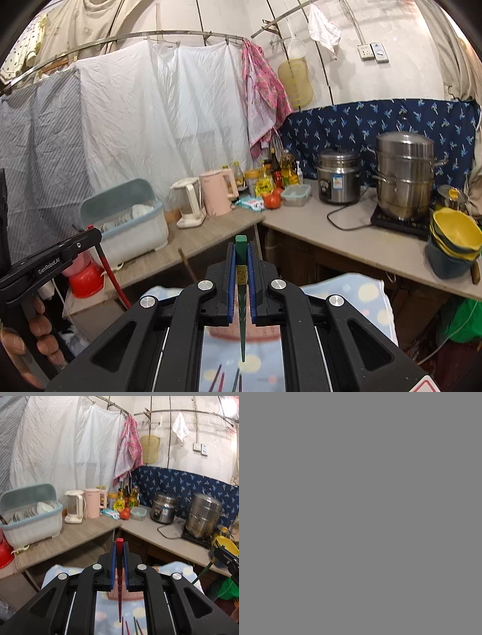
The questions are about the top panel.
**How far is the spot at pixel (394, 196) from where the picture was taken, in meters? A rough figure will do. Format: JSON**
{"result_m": 0.52}

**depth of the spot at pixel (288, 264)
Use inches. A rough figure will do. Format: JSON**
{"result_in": 42}

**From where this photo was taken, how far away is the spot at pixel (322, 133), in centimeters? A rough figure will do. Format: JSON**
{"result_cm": 108}

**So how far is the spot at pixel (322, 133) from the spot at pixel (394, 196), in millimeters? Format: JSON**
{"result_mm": 705}

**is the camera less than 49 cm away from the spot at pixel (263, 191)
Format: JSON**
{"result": false}

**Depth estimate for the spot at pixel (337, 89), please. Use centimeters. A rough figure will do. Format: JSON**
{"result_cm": 93}

